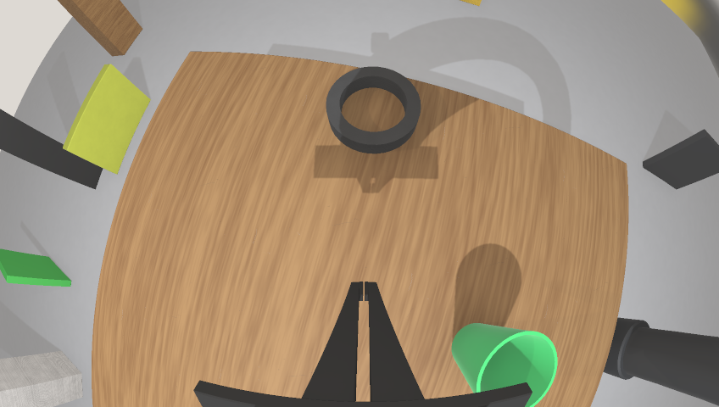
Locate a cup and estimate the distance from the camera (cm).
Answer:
(508,360), 22.1 cm

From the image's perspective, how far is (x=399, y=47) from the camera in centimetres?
118.1

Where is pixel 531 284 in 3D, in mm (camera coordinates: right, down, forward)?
(196, 93, 273)

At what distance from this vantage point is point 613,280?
266 mm

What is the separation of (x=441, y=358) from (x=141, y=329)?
375mm

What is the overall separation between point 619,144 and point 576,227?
4.663 ft

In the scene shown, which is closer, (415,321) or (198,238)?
(415,321)

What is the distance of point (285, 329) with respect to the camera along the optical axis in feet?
0.889

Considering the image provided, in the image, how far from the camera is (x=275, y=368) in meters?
0.261

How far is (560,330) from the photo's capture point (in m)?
0.258

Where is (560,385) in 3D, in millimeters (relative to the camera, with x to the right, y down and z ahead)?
(255, 230, 240)

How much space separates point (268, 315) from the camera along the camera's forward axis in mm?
275

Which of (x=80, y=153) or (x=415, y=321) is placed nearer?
(x=415, y=321)

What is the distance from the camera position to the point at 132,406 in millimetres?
240

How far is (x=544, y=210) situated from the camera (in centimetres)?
29.2

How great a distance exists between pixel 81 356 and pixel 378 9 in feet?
8.360

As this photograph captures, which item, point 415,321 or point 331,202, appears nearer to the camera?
point 415,321

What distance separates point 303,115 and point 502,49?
4.472ft
